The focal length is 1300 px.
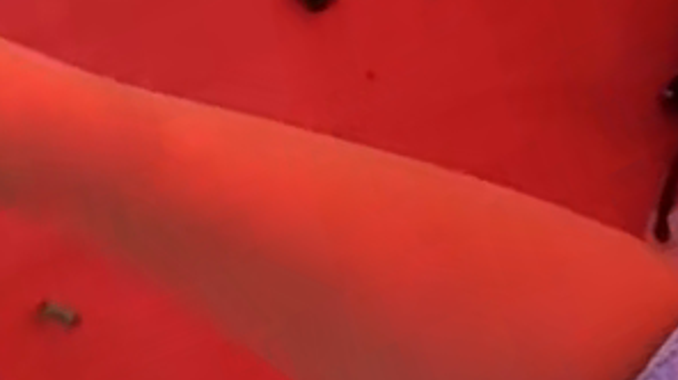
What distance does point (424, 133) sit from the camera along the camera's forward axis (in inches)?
51.79

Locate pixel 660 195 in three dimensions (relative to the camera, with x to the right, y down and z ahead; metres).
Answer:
(0.310, 0.005, 1.295)

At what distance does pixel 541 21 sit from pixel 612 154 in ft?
0.486

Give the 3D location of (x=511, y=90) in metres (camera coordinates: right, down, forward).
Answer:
(0.172, -0.100, 1.321)

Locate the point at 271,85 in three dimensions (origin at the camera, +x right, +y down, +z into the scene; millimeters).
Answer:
(-69, -106, 1314)

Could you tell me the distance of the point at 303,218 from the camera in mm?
255

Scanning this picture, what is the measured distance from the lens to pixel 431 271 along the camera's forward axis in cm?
25.8

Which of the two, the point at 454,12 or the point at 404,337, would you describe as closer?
the point at 404,337

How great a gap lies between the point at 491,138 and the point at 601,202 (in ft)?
0.403

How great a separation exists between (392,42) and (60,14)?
13.36 inches

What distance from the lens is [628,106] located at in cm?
130.0

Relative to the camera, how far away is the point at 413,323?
262 millimetres

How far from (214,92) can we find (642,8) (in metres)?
0.431

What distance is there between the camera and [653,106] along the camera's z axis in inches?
51.39

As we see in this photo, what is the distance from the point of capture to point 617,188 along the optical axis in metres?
1.302

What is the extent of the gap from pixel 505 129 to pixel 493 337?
1.070m

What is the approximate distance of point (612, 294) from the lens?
0.262 m

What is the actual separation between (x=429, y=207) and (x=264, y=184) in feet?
0.115

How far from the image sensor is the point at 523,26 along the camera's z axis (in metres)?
1.316
